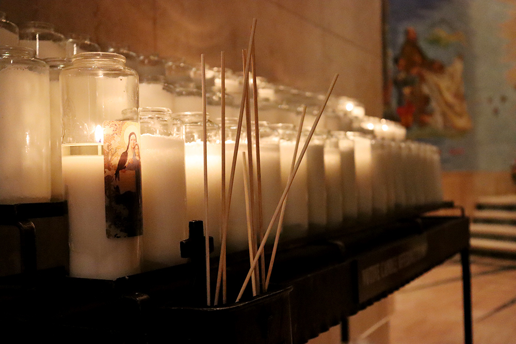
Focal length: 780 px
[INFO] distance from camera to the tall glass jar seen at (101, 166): 76.4 centimetres
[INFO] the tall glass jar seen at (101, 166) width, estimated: 7.4 centimetres
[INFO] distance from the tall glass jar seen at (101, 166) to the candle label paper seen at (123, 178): 2.6 centimetres
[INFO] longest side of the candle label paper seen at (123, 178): 11.2 centimetres
